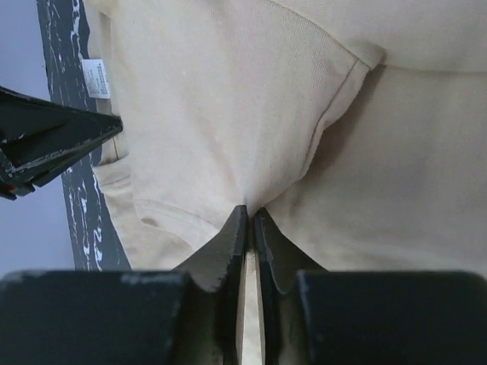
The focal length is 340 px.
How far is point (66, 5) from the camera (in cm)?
29.8
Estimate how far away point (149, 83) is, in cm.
21.8
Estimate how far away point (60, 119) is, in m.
0.245
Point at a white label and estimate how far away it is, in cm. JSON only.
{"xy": [92, 67], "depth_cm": 28.0}
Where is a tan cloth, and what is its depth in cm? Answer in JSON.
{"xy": [234, 60], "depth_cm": 16.0}
